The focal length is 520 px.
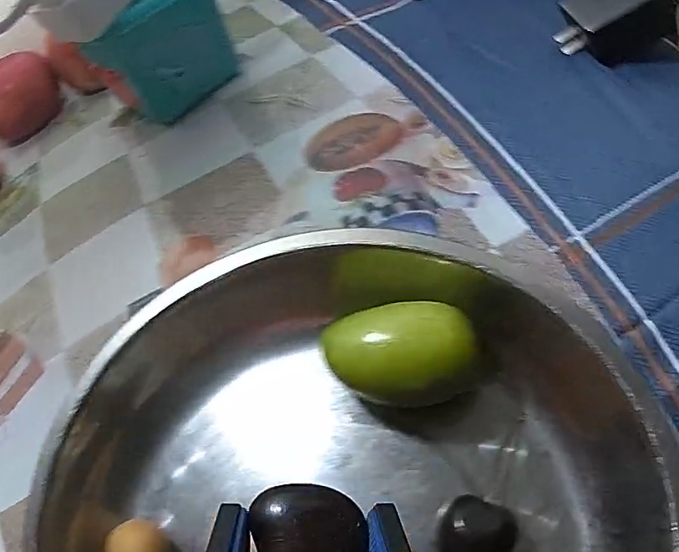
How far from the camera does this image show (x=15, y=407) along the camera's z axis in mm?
222

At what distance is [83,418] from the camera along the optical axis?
178 millimetres

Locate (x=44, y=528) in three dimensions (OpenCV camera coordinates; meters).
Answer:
(-0.114, 0.092, 0.156)

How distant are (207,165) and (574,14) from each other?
24.1 centimetres

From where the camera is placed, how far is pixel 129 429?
18.9 centimetres

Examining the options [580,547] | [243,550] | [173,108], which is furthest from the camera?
[173,108]

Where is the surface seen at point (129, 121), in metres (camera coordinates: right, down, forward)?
(-0.141, -0.114, 0.326)

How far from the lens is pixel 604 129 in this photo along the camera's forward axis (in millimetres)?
248

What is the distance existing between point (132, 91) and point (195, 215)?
105 mm

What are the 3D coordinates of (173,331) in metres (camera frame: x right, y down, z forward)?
(-0.066, 0.021, 0.196)

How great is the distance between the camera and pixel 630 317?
19.0 cm

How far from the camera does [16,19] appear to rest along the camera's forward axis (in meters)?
0.205

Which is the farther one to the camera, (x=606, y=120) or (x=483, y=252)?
(x=606, y=120)

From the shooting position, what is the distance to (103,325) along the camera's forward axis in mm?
234

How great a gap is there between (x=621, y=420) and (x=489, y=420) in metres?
0.051

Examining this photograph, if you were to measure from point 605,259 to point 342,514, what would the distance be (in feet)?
0.543

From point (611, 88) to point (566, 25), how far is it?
7.5 centimetres

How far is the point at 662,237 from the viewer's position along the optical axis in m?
0.207

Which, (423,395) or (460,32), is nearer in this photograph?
(423,395)

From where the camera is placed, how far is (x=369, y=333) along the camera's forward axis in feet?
0.565

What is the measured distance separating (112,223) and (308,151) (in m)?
0.116

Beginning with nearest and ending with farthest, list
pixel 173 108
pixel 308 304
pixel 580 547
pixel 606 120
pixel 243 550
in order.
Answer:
1. pixel 243 550
2. pixel 580 547
3. pixel 308 304
4. pixel 606 120
5. pixel 173 108

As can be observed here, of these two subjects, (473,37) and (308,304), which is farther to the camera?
(473,37)
